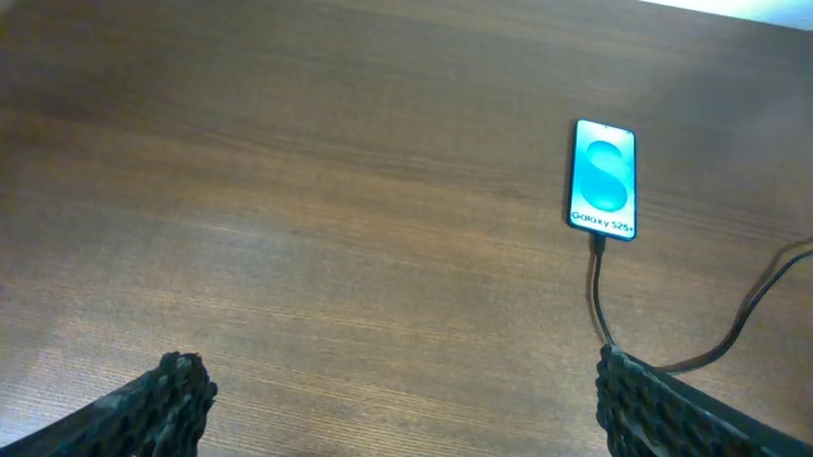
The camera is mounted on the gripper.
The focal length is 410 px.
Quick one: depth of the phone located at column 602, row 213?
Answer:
approximately 0.457 metres
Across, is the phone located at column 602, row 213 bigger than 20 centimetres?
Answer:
no
